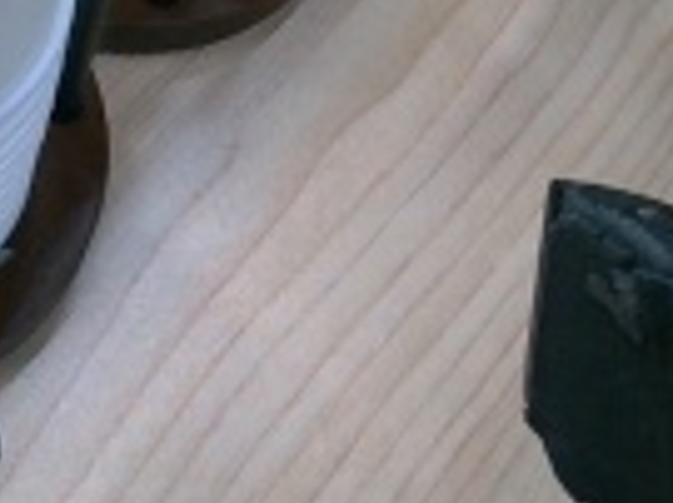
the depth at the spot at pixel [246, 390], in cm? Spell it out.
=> twenty centimetres
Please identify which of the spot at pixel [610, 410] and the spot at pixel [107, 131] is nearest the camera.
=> the spot at pixel [610, 410]
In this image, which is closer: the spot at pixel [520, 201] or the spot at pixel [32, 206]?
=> the spot at pixel [32, 206]
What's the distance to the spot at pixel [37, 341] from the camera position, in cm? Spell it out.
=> nineteen centimetres
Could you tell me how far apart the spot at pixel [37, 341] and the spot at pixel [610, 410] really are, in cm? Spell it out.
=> thirteen centimetres
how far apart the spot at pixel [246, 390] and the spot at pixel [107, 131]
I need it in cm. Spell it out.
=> six centimetres
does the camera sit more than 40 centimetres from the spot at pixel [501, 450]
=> no
